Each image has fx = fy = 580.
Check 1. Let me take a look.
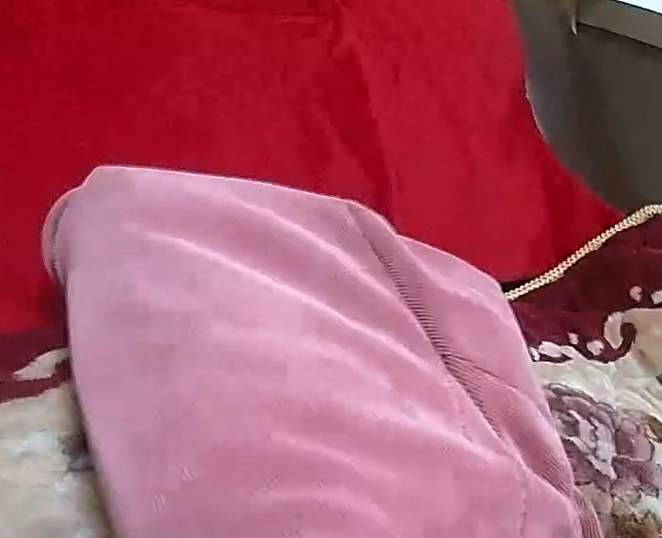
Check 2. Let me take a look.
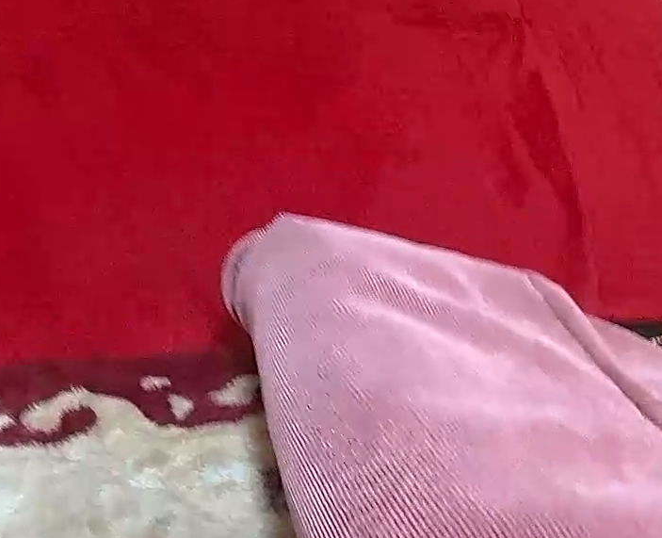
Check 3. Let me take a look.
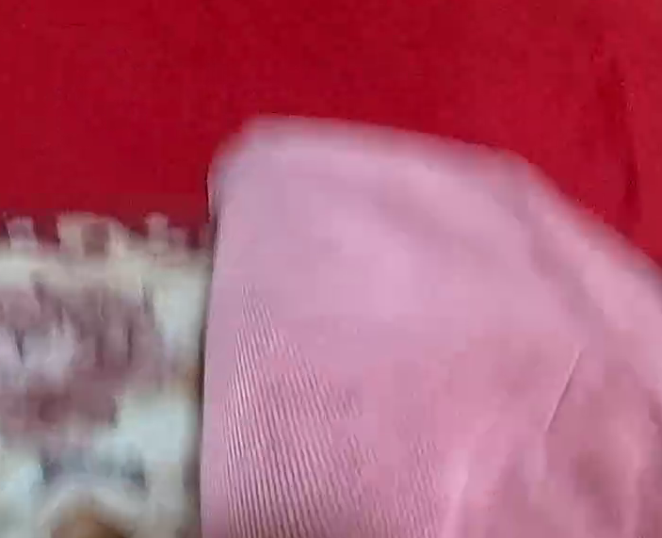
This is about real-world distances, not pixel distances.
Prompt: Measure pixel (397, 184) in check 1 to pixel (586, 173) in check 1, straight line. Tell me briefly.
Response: 48.0 centimetres or so.

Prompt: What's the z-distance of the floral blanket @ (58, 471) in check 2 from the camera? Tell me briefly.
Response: Around 23.5 centimetres.

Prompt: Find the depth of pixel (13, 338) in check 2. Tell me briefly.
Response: About 35.3 centimetres from the camera.

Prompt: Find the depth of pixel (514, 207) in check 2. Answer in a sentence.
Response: Pixel (514, 207) in check 2 sits about 44.8 centimetres away.

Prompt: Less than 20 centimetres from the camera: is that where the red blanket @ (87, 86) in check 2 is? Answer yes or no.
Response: No.

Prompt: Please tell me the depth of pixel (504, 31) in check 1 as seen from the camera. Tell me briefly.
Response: Looks like 69.9 centimetres.

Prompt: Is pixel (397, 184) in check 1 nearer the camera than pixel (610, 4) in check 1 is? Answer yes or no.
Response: Yes.

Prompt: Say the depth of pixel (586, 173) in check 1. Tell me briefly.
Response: 84.0 centimetres or so.

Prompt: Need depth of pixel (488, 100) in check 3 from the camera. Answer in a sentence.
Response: It's 51.2 centimetres away.

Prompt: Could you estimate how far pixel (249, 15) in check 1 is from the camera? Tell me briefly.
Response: Roughly 47.9 centimetres.

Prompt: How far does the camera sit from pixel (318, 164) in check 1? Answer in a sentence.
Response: The depth is 47.8 centimetres.

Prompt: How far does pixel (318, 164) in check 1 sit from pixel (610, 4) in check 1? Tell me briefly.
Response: Roughly 72.4 centimetres.

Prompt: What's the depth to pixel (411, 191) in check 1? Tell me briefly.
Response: 52.1 centimetres, roughly.

